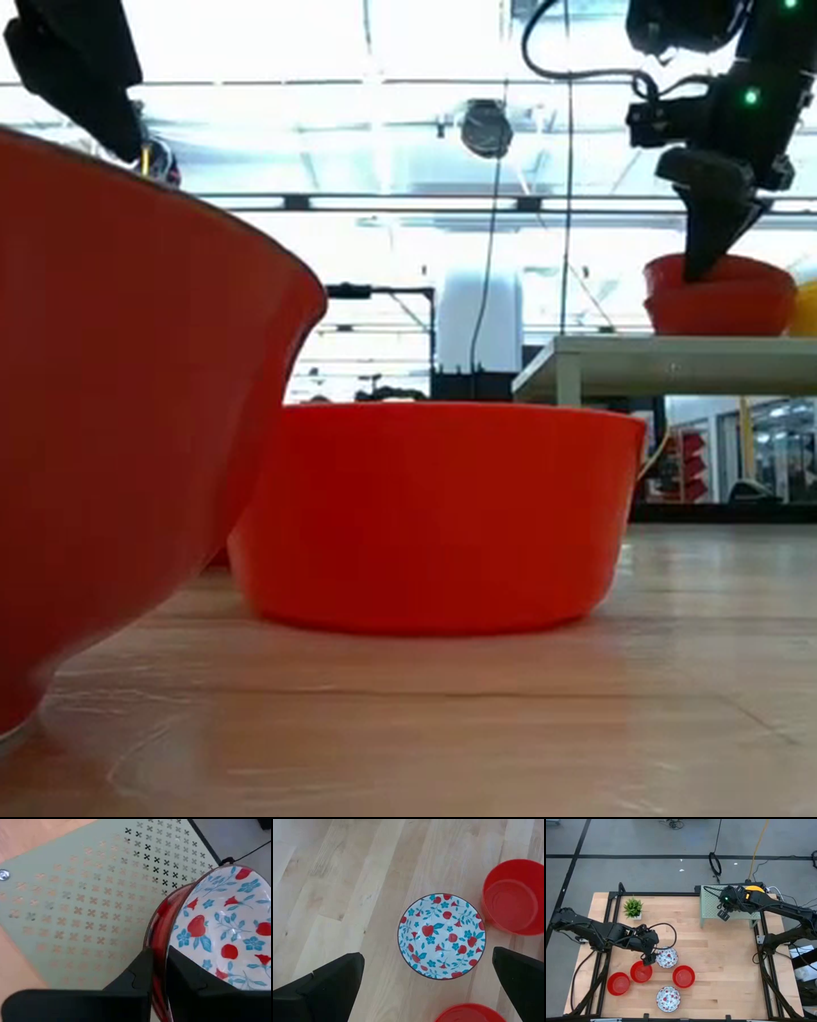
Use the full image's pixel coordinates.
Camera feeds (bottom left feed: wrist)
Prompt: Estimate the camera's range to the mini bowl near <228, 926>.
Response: 15.5 centimetres

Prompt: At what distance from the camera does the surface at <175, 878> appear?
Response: 19.2 centimetres

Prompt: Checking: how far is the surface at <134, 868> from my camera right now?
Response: 17.9 centimetres

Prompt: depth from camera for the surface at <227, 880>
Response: 13.0 centimetres

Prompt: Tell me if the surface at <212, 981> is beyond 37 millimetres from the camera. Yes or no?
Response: yes

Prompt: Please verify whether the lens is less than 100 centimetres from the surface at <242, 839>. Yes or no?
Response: no

